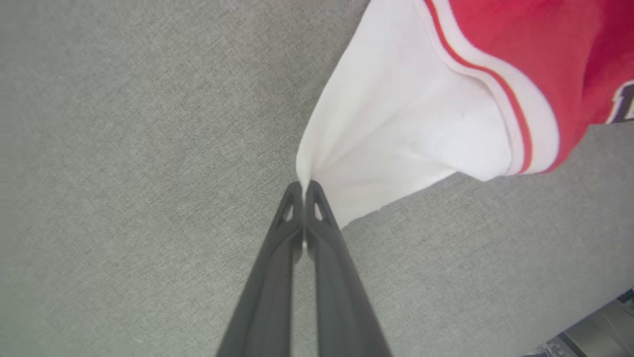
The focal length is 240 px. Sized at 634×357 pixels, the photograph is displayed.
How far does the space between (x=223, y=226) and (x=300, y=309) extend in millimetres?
80

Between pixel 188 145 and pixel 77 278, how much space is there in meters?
0.145

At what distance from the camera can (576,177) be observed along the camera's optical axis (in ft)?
0.494

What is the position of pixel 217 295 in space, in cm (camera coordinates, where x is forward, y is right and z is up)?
(17.1, -7.0, -8.9)

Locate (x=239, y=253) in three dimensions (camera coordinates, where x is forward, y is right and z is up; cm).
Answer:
(16.4, -5.1, -5.6)

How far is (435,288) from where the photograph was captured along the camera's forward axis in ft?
0.550

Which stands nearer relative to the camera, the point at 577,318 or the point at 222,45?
the point at 222,45

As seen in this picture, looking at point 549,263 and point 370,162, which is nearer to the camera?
point 370,162

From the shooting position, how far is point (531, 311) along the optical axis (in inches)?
7.01

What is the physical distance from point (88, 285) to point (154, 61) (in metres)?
0.174

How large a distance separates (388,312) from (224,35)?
21.3cm

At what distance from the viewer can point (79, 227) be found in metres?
0.168

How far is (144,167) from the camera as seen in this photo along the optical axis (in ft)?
0.517

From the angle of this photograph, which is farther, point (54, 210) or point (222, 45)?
point (54, 210)

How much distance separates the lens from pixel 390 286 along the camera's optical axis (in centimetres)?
16.6

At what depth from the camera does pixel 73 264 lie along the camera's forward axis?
0.174 meters

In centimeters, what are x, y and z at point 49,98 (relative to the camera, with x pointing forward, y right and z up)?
(15.8, -18.5, 5.0)

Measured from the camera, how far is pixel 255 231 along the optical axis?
16.0 cm

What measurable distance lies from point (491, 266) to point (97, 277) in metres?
0.287

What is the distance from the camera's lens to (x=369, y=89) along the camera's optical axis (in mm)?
142

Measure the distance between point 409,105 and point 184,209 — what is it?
0.517ft
